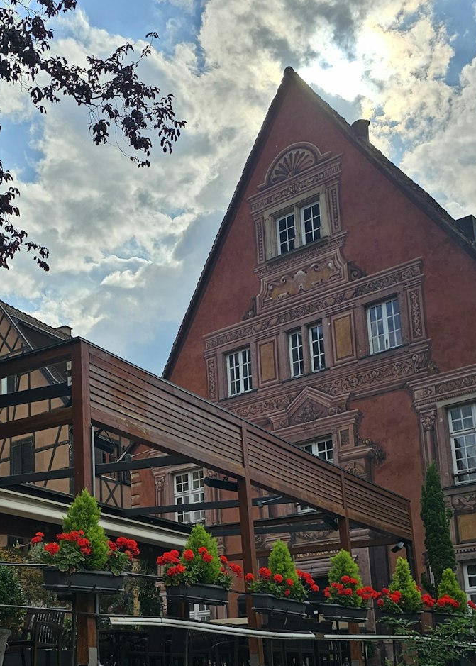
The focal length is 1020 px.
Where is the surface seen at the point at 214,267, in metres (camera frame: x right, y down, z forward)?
(-0.62, -1.76, 27.29)

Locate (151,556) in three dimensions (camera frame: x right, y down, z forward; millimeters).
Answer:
(-1456, 3772, 17405)

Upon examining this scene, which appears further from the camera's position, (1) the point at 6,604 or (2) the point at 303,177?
(2) the point at 303,177

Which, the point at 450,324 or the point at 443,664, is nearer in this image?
the point at 443,664

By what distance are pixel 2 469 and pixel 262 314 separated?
8.57 metres

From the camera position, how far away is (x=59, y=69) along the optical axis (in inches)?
509

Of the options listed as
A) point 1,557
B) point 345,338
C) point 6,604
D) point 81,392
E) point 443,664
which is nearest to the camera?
point 6,604

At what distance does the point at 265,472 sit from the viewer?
45.6 feet

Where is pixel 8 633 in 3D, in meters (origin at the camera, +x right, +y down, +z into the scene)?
(-1.76, 2.30, 7.96)

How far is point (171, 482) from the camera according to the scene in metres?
26.1

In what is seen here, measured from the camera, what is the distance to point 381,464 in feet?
72.6

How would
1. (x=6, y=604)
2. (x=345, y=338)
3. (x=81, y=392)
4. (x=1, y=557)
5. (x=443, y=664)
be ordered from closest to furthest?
(x=6, y=604) < (x=81, y=392) < (x=443, y=664) < (x=1, y=557) < (x=345, y=338)

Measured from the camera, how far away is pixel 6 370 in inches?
440

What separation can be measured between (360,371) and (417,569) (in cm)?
490

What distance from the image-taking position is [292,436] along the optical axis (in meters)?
23.9

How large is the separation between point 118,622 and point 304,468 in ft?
21.4

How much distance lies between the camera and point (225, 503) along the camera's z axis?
14.9m

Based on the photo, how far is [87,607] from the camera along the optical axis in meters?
9.18

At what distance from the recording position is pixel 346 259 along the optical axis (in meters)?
24.2

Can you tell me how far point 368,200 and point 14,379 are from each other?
11763 mm

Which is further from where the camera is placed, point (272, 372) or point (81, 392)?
point (272, 372)

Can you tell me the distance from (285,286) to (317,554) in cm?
661

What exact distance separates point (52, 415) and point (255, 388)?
14.4 m
